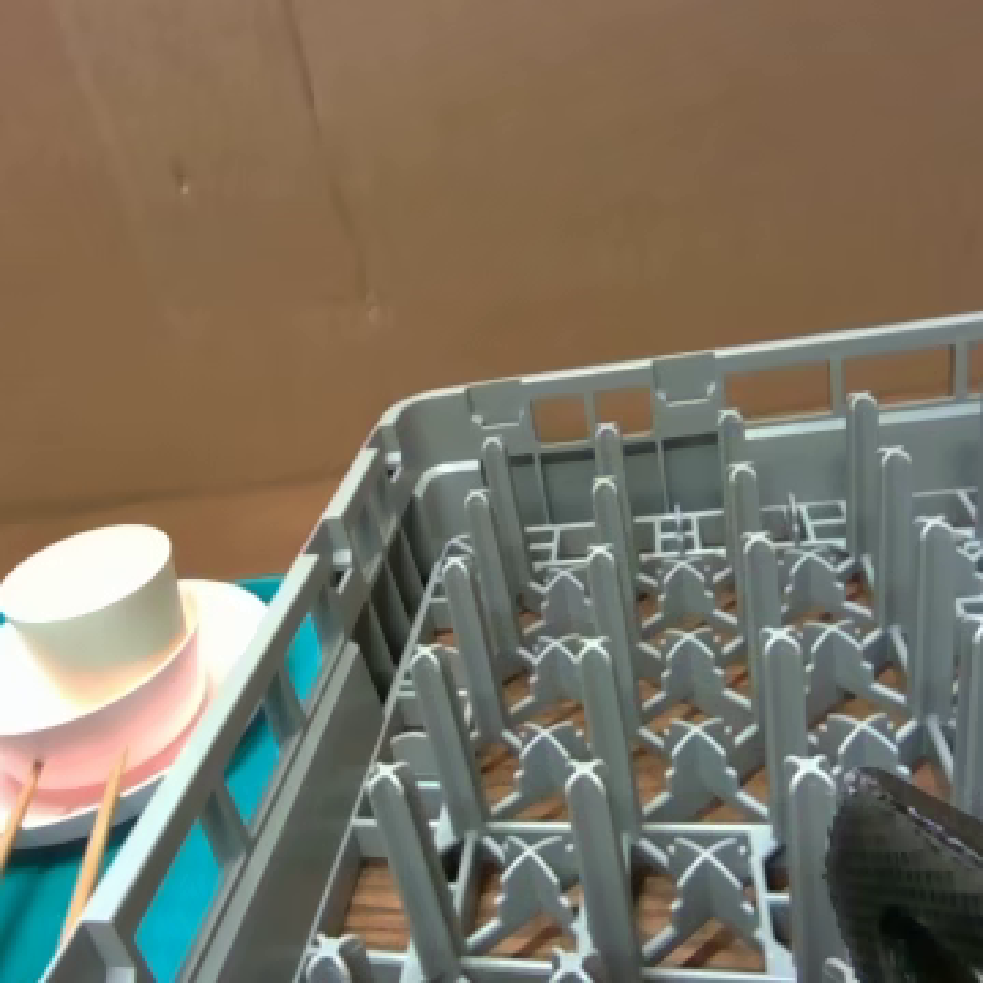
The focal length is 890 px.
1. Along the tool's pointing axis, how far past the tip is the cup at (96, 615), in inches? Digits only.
9.1
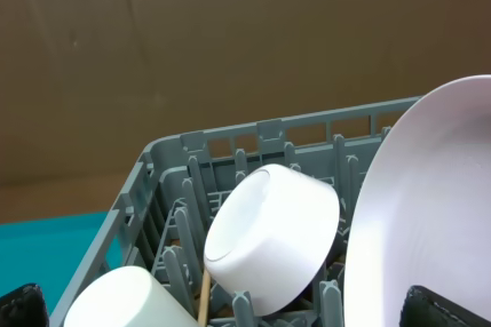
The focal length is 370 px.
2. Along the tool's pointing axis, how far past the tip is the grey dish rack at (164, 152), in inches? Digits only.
13.9
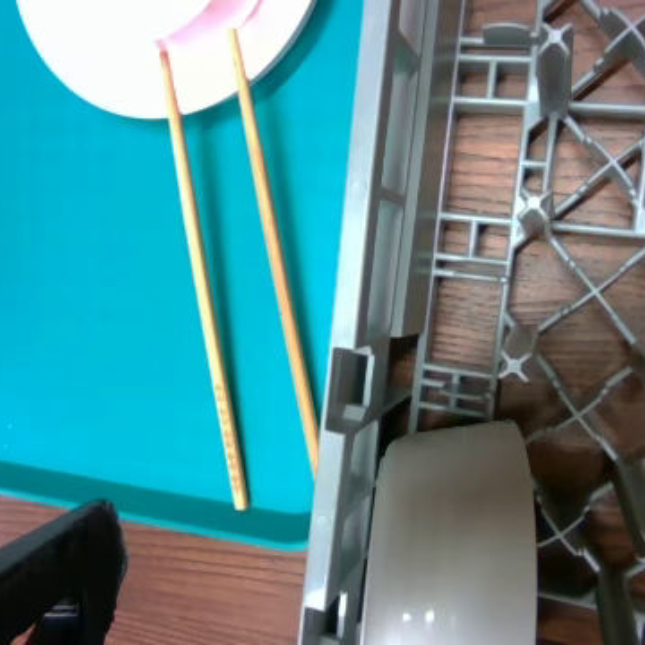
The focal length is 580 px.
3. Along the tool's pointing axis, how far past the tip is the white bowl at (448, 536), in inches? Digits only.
2.2
